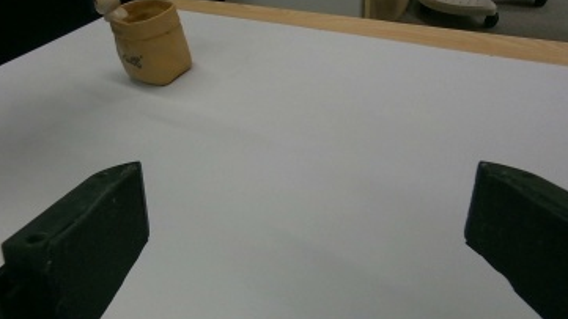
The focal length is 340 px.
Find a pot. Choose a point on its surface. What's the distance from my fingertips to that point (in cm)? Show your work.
Where the fingertips would meet: pixel (301, 172), depth ≈ 11.2 cm
Pot: pixel (151, 41), depth ≈ 36.2 cm
Forward = object depth - fingertip depth = 36.2 - 11.2 = 25.0 cm
Right of the fingertips ≈ -13.9 cm
Down from the fingertips ≈ -12.4 cm
Straight-line distance = √(forward² + right² + down²) = √(25.0² + (-13.9)² + (-12.4)²) = 31.2 cm
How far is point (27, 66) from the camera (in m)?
0.489
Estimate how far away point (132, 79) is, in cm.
41.5
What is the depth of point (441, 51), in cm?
37.1
